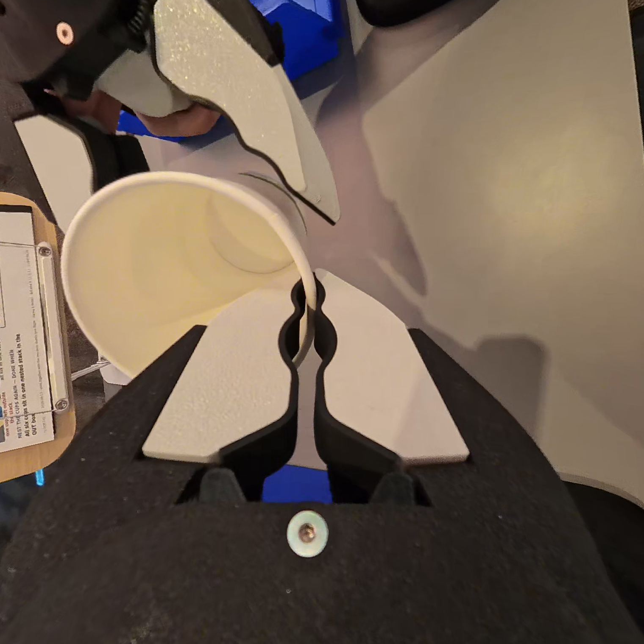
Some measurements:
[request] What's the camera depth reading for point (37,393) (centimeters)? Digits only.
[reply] 41.2
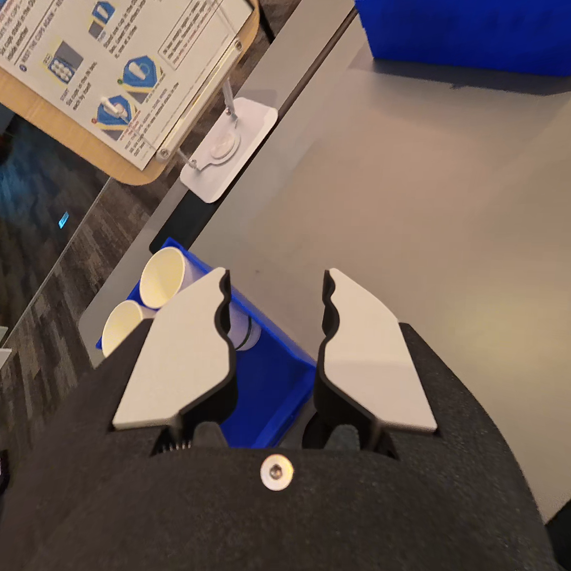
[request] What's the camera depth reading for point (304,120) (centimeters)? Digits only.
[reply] 47.8
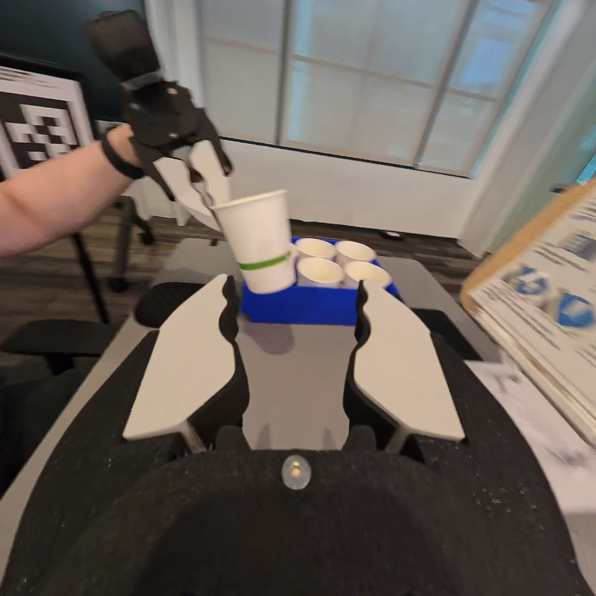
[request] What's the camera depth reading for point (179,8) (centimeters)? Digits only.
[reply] 193.3
